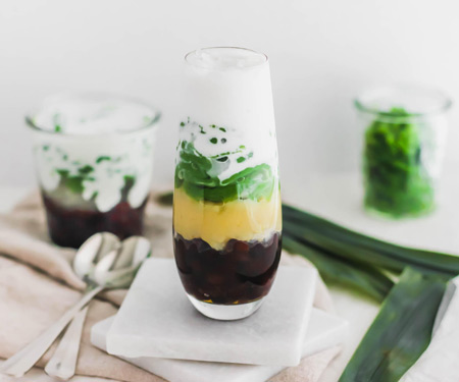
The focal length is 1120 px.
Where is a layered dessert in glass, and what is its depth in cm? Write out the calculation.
Pixel: (226, 182)
Edges: (226, 48), (226, 319)
Apparent size = 319 - 48 = 271 px
Real size ~ 14.0 cm
Distance = focal length * real size / apparent size = 1120 * 14.0 / 271 = 57.9 cm
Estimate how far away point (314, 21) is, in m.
0.844
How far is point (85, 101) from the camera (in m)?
0.771
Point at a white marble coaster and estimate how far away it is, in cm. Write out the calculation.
Pixel: (205, 336)
Edges: (113, 322), (307, 322)
Apparent size = 307 - 113 = 194 px
Real size ~ 10.5 cm
Distance = focal length * real size / apparent size = 1120 * 10.5 / 194 = 60.6 cm
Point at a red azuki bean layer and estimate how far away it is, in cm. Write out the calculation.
Pixel: (227, 269)
Edges: (179, 269), (276, 268)
Apparent size = sqrt((276 - 179)**2 + (269 - 268)**2) = 97 px
Real size ~ 5.2 cm
Distance = focal length * real size / apparent size = 1120 * 5.2 / 97 = 60.0 cm
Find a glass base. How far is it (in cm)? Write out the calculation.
Pixel: (225, 309)
Edges: (193, 306), (256, 310)
Apparent size = sqrt((256 - 193)**2 + (310 - 306)**2) = 63 px
Real size ~ 3.4 cm
Distance = focal length * real size / apparent size = 1120 * 3.4 / 63 = 60.4 cm
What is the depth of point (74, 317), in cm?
65.0
